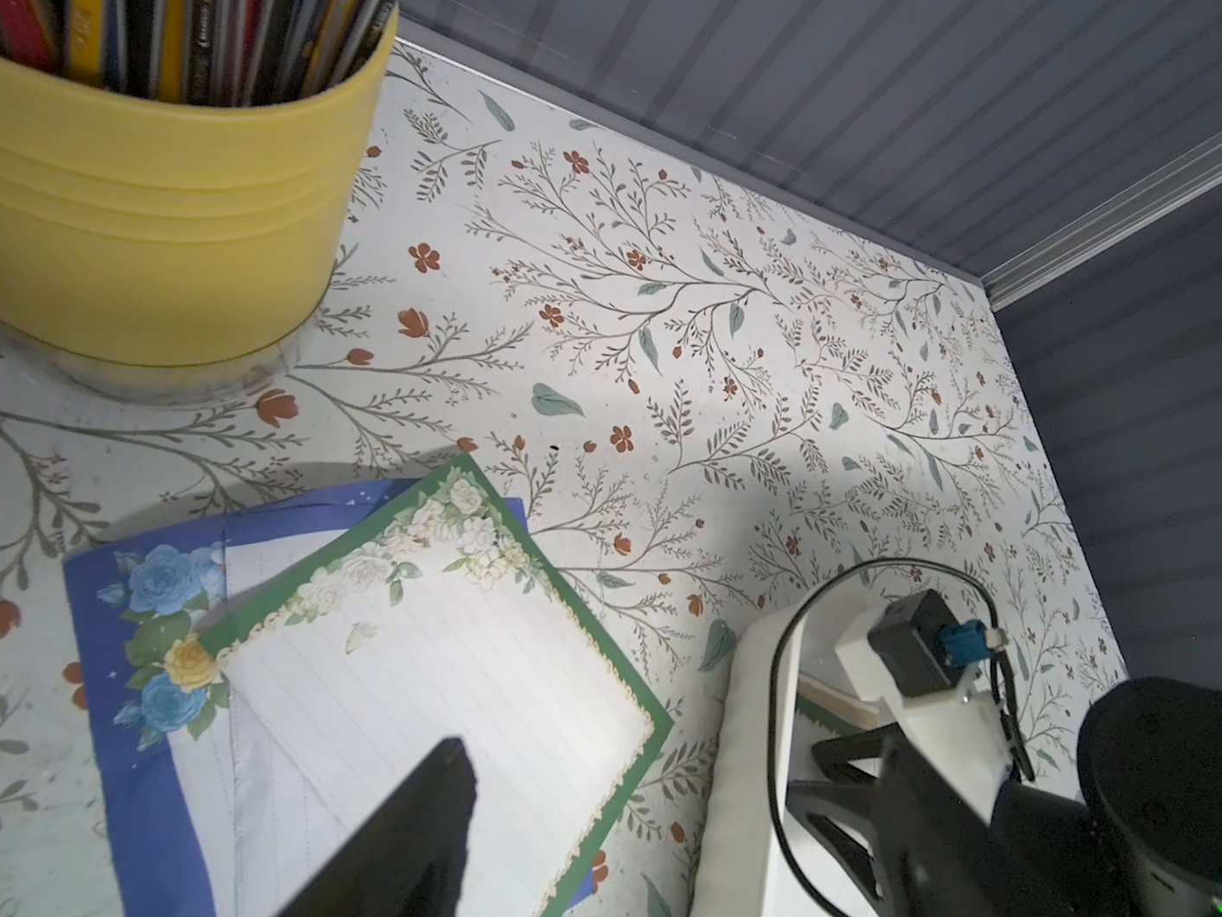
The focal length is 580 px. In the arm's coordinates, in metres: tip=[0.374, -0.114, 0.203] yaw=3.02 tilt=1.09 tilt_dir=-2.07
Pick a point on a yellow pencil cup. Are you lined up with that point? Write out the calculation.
Yellow pencil cup: at (137, 228)
Where the gripper would land if it went straight down: (400, 773)
Error right in the picture ≈ -0.107 m
Error up in the picture ≈ 0.104 m
Picture right, in the arm's axes = (cos(yaw), sin(yaw)) = (cos(3.02), sin(3.02)) = (-0.993, 0.121)
Picture up, in the arm's axes = (-sin(yaw), cos(yaw)) = (-0.121, -0.993)
Move = error right × picture right + error up × picture up = -0.107 × (-0.993, 0.121) + 0.104 × (-0.121, -0.993) = (0.094, -0.116) m
New position = tip + move = (0.374, -0.114) + (0.094, -0.116) = (0.468, -0.230) m
Distance to move = √(0.094² + (-0.116)²) = 0.149 m
Lined up (within 0.02 m)? 0.149 ≥ 0.02, so no
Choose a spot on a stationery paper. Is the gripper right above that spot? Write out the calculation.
Stationery paper: at (421, 637)
Where the gripper would land if it went straight down: (400, 773)
Error right in the picture ≈ -0.004 m
Error up in the picture ≈ 0.046 m
Picture right, in the arm's axes = (cos(yaw), sin(yaw)) = (cos(3.02), sin(3.02)) = (-0.993, 0.121)
Picture up, in the arm's axes = (-sin(yaw), cos(yaw)) = (-0.121, -0.993)
Move = error right × picture right + error up × picture up = -0.004 × (-0.993, 0.121) + 0.046 × (-0.121, -0.993) = (-0.002, -0.046) m
New position = tip + move = (0.374, -0.114) + (-0.002, -0.046) = (0.372, -0.160) m
Distance to move = √((-0.002)² + (-0.046)²) = 0.046 m
Lined up (within 0.02 m)? 0.046 ≥ 0.02, so no
